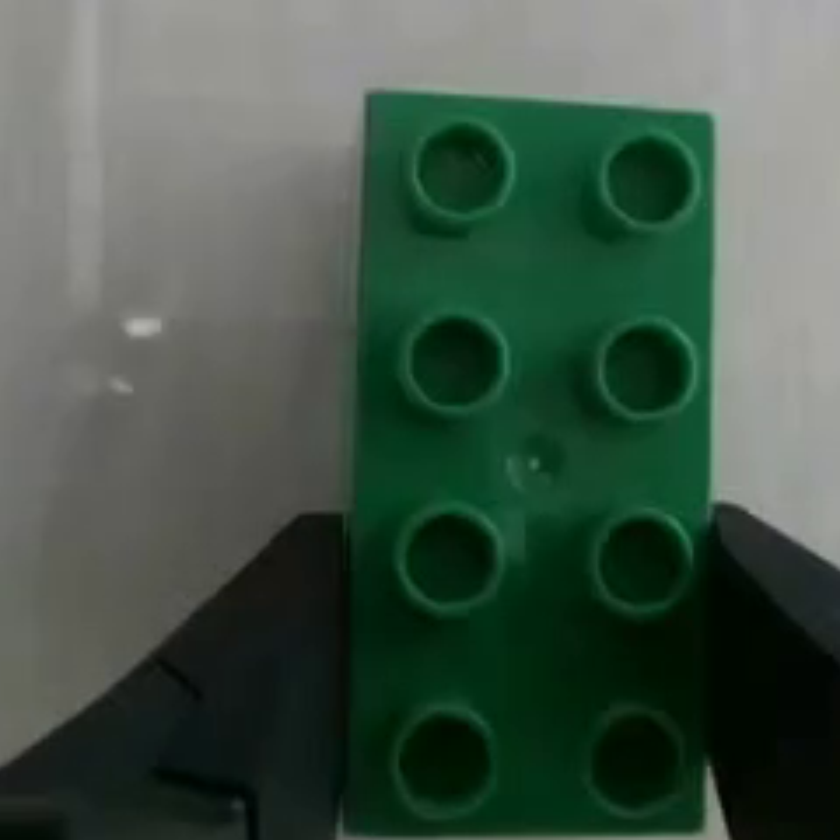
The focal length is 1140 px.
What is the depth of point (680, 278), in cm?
9.8
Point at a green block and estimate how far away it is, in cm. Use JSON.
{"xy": [537, 201], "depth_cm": 9.7}
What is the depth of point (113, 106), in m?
0.112
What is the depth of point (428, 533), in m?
0.092
